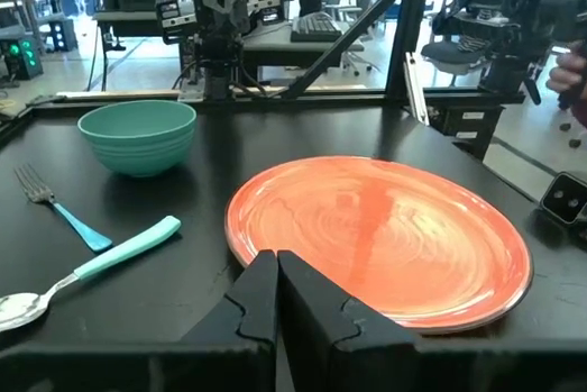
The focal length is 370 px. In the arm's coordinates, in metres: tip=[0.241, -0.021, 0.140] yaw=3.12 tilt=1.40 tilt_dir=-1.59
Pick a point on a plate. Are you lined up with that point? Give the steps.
Plate: pixel (376, 235)
Spot straight below the gripper: below the picture
Error right in the picture ~ 0.115 m
Error up in the picture ~ 0.208 m
Picture right, in the arm's axes = (cos(yaw), sin(yaw)) = (cos(3.12), sin(3.12)) = (-1.000, 0.022)
Picture up, in the arm's axes = (-sin(yaw), cos(yaw)) = (-0.022, -1.000)
Move = error right * picture right + error up * picture up = 0.115 * (-1.000, 0.022) + 0.208 * (-0.022, -1.000) = (-0.120, -0.205) m
Goal = tip + move = (0.241, -0.021) + (-0.120, -0.205) = (0.121, -0.226) m
Length of the move = sqrt((-0.120)**2 + (-0.205)**2) = 0.238 m
Lined up (within 0.02 m)? 0.238 >= 0.02, so no
